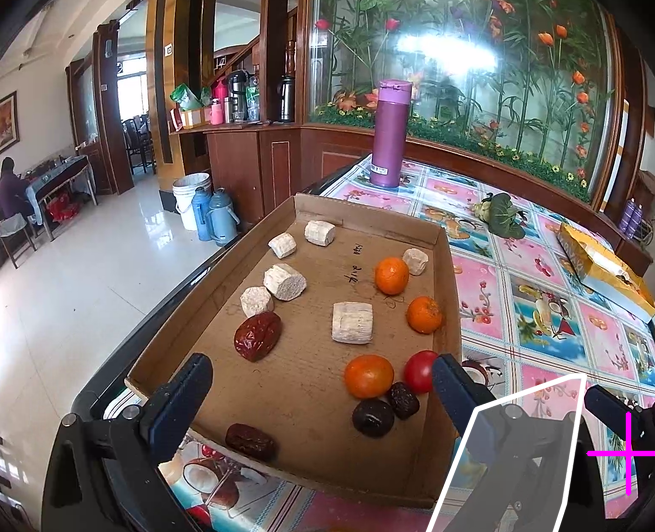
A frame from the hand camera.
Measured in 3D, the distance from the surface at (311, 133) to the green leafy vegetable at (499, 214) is 1.22 m.
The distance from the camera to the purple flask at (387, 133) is 0.44 m.
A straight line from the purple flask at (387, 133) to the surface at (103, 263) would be 2.11 m long.
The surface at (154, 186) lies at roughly 2.63 m from the camera.
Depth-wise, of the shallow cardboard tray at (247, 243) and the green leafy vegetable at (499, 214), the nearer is the shallow cardboard tray.
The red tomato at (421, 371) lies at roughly 0.16 m from the camera.
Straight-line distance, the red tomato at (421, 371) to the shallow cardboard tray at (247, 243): 0.20 m.
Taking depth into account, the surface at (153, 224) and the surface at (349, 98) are 1.83 m apart.
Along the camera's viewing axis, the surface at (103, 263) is 1.45 m out.
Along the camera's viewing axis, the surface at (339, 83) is 1.18 m out.
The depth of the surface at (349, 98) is 1.20 m.
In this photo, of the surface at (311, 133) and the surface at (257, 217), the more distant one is the surface at (257, 217).
